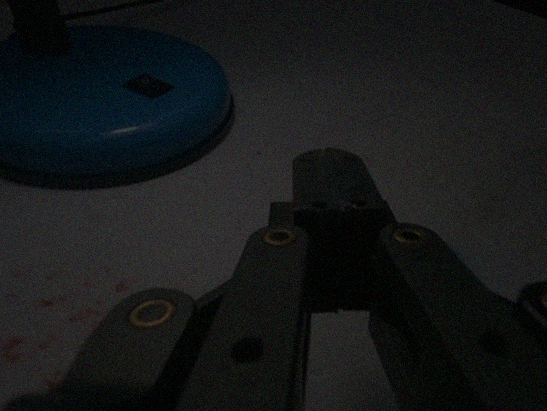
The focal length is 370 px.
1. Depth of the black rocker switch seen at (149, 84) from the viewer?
205 mm
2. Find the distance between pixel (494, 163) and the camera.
222 mm
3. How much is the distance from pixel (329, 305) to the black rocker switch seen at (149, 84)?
166 mm
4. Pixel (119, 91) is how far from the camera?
198 mm
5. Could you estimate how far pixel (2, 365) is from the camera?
123 mm
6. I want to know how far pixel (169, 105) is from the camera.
195 mm
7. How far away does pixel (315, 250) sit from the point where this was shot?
88 mm
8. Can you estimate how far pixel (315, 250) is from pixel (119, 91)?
158 mm
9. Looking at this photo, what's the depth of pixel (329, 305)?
91 mm
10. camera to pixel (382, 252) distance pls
75 mm
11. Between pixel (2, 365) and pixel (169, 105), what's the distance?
129 mm
